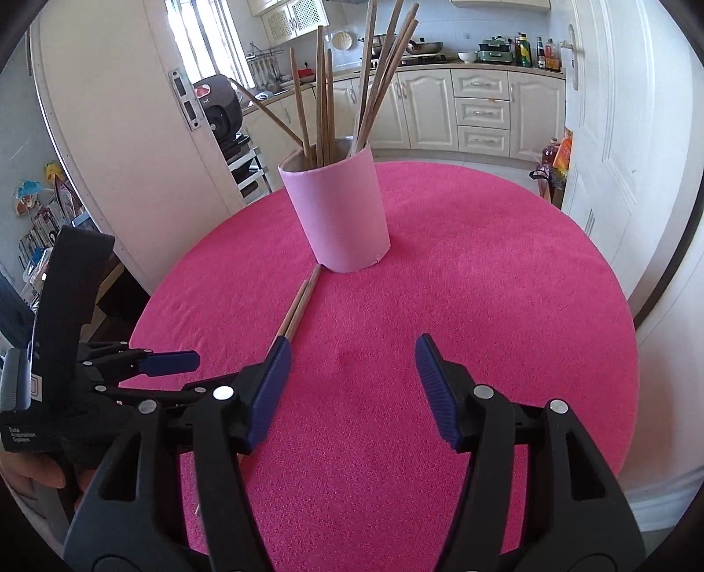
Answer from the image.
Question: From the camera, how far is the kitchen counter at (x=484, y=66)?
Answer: 1.252 metres

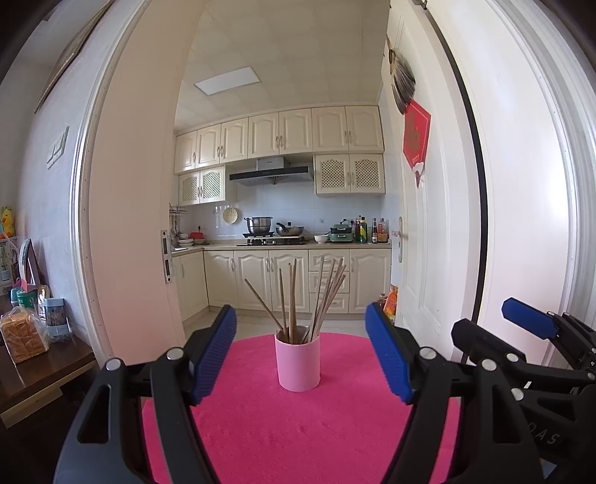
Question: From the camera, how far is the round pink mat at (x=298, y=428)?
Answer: 0.268 metres

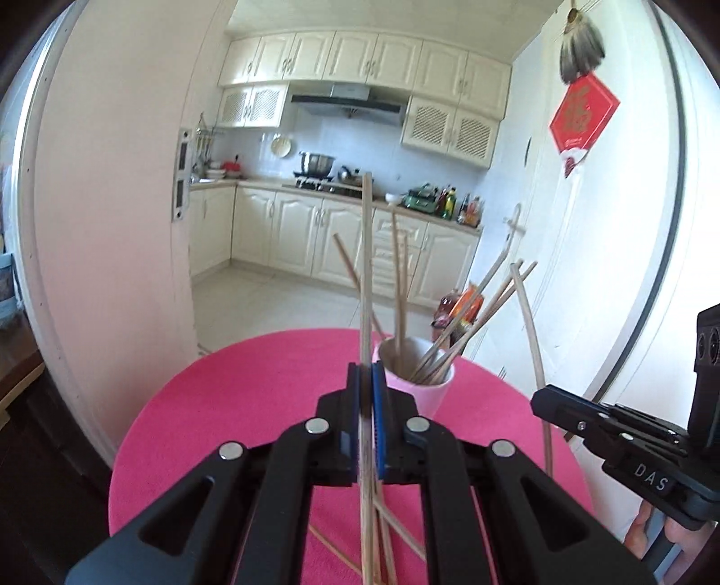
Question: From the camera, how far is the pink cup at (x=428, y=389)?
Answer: 0.212 metres

